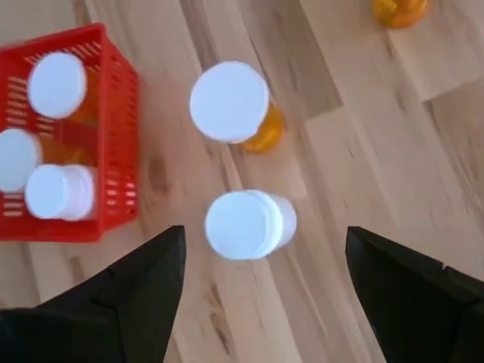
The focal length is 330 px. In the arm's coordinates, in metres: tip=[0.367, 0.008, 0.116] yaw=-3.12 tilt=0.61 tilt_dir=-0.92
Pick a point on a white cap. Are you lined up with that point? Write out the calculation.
White cap: at (230, 92)
Where the gripper would land, going straight down: (323, 231)
Offset right in the image ≈ -0.038 m
Offset up in the image ≈ 0.077 m
Image right, in the arm's axes = (cos(yaw), sin(yaw)) = (cos(-3.12), sin(-3.12)) = (-1.000, -0.022)
Image up, in the arm's axes = (-sin(yaw), cos(yaw)) = (0.022, -1.000)
Move = offset right × image right + offset up × image up = -0.038 × (-1.000, -0.022) + 0.077 × (0.022, -1.000) = (0.040, -0.076) m
New position = tip + move = (0.367, 0.008) + (0.040, -0.076) = (0.407, -0.068) m
Length of the move = √(0.040² + (-0.076)²) = 0.086 m
Lined up (within 0.02 m)? 0.086 ≥ 0.02, so no
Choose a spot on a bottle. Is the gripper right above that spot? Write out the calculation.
Bottle: at (250, 220)
Where the gripper would land, going straight down: (323, 231)
Offset right in the image ≈ -0.026 m
Offset up in the image ≈ 0.007 m
Image right, in the arm's axes = (cos(yaw), sin(yaw)) = (cos(-3.12), sin(-3.12)) = (-1.000, -0.022)
Image up, in the arm's axes = (-sin(yaw), cos(yaw)) = (0.022, -1.000)
Move = offset right × image right + offset up × image up = -0.026 × (-1.000, -0.022) + 0.007 × (0.022, -1.000) = (0.026, -0.006) m
New position = tip + move = (0.367, 0.008) + (0.026, -0.006) = (0.393, 0.002) m
Length of the move = √(0.026² + (-0.006)²) = 0.027 m
Lined up (within 0.02 m)? 0.027 ≥ 0.02, so no
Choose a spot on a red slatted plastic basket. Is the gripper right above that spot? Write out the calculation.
Red slatted plastic basket: at (109, 140)
Where the gripper would land, going straight down: (323, 231)
Offset right in the image ≈ -0.137 m
Offset up in the image ≈ 0.062 m
Image right, in the arm's axes = (cos(yaw), sin(yaw)) = (cos(-3.12), sin(-3.12)) = (-1.000, -0.022)
Image up, in the arm's axes = (-sin(yaw), cos(yaw)) = (0.022, -1.000)
Move = offset right × image right + offset up × image up = -0.137 × (-1.000, -0.022) + 0.062 × (0.022, -1.000) = (0.138, -0.059) m
New position = tip + move = (0.367, 0.008) + (0.138, -0.059) = (0.505, -0.051) m
Length of the move = √(0.138² + (-0.059)²) = 0.150 m
Lined up (within 0.02 m)? 0.150 ≥ 0.02, so no
